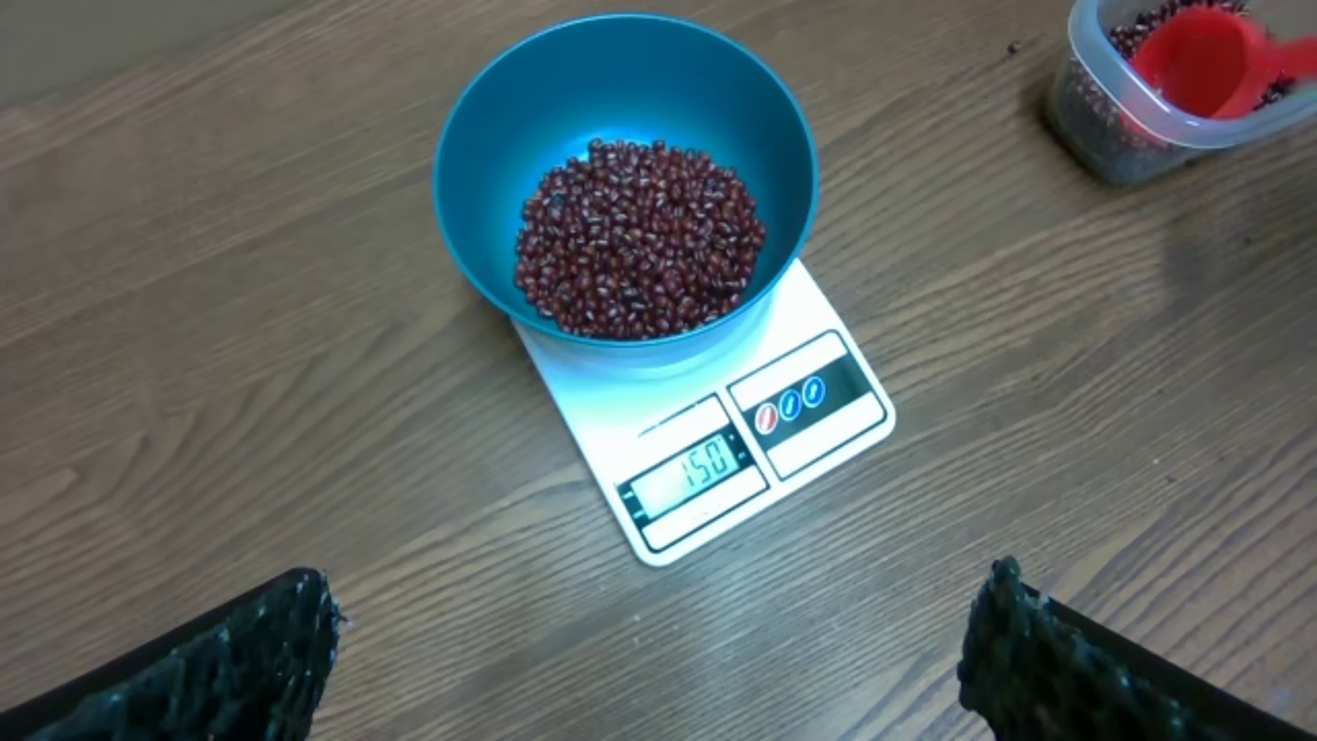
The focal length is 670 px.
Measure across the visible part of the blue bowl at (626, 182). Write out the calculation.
True size ≈ 16.8 cm
Edges: (435, 182), (817, 182)
Size in pixels = 817 - 435 = 382 px
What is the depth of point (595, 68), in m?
0.334
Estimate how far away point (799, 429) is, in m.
0.343
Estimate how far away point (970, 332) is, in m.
0.378
